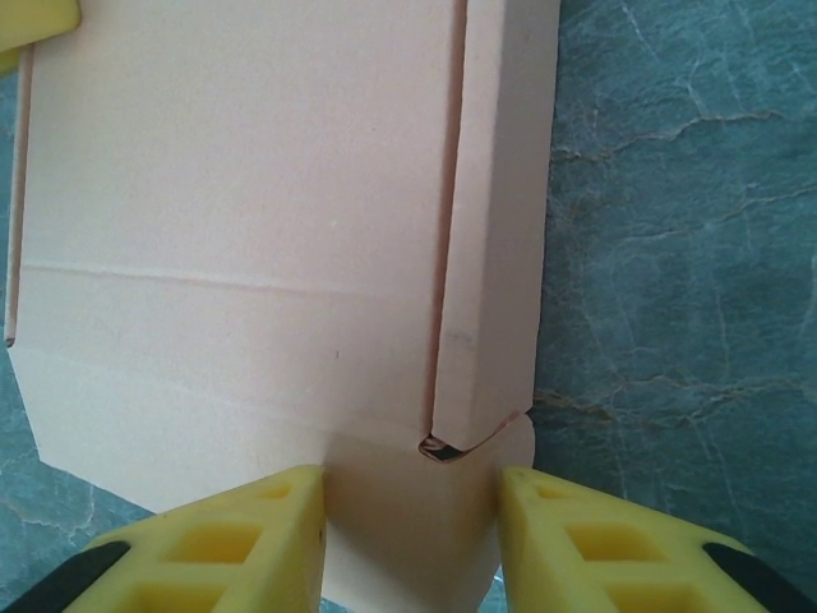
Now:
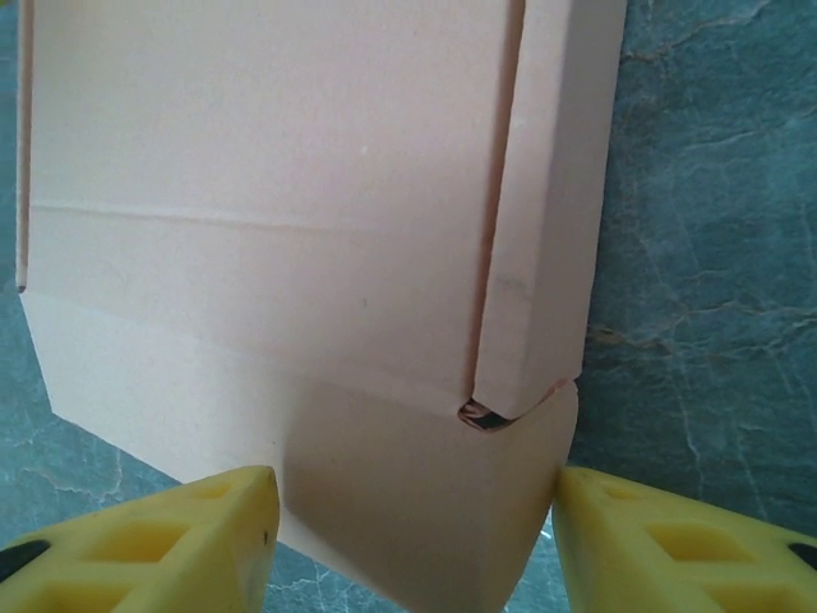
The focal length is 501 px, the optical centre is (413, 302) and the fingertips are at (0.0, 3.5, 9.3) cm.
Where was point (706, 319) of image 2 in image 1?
[640, 390]
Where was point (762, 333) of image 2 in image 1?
[686, 405]
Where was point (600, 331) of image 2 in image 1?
[550, 395]
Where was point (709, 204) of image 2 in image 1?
[642, 290]
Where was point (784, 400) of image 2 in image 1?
[704, 464]
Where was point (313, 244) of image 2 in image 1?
[291, 303]
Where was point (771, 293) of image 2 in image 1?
[693, 370]
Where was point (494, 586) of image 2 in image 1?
out of view
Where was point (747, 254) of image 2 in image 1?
[673, 335]
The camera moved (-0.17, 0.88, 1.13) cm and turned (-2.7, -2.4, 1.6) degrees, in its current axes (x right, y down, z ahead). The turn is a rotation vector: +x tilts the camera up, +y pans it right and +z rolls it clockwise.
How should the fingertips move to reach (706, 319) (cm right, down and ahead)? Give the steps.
Same point in image 1: (640, 390)
Lens distortion: small
With the camera's turn undone = (640, 390) rotated by (2.7, 2.4, -1.6) degrees = (666, 361)
Parallax in y = 361 - 319 = 42 px
Pixels from centre = 361 - 302 = 59 px
Depth = (focal length × move down - pixels from centre × move ahead) / parallax = (501 × 0.88 - 59 × 1.13) / 42 = (440.88 - 66.67) / 42 = 374.21 / 42 = 8.9 cm
Right of the camera = (x - centre x) × depth / focal length = (706 - 413) × 8.9 / 501 = 5.2 cm
Down from the camera = (y - centre y) × depth / focal length = (319 - 302) × 8.9 / 501 = 0.3 cm
From the fingertips = (right, down, depth) - fingertips = (5.2, 0.3, 8.9) - (0.0, 3.5, 9.3) = (5.2, -3.2, -0.4) cm
Is that point where the fingertips would close? no
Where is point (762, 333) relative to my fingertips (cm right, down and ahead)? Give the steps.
Same point in image 1: (686, 405)
Lens distortion: small
With the camera's turn undone = (686, 405) rotated by (2.7, 2.4, -1.6) degrees = (714, 375)
Parallax in x = 714 - 762 = -48 px
Pixels from centre = 714 - 413 = 301 px
Depth = (focal length × move right - pixels from centre × move ahead) / parallax = (501 × (-0.17) - 301 × 1.13) / (-48) = (-85.17 - 340.13) / (-48) = -425.3 / (-48) = 8.9 cm
Right of the camera = (x - centre x) × depth / focal length = (762 - 413) × 8.9 / 501 = 6.2 cm
Down from the camera = (y - centre y) × depth / focal length = (333 - 302) × 8.9 / 501 = 0.6 cm
From the fingertips = (right, down, depth) - fingertips = (6.2, 0.6, 8.9) - (0.0, 3.5, 9.3) = (6.2, -2.9, -0.4) cm
Is that point where the fingertips would close? no
